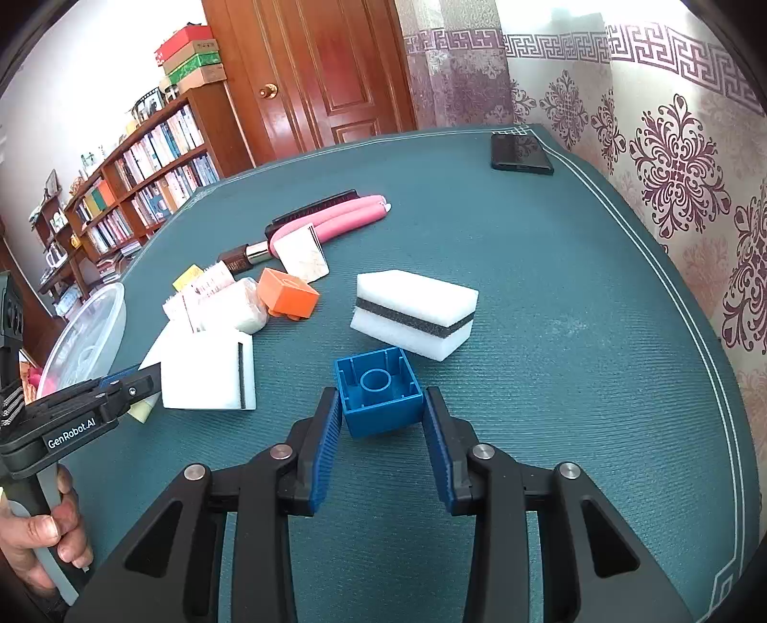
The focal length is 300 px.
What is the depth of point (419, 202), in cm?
27.3
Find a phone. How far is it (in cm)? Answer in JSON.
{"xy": [512, 152], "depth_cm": 31.4}
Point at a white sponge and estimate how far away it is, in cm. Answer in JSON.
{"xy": [419, 314], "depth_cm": 12.5}
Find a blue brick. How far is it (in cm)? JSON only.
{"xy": [382, 397], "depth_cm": 11.6}
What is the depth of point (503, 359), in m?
0.146
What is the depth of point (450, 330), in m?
0.124
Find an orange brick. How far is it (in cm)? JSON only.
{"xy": [286, 295], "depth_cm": 18.0}
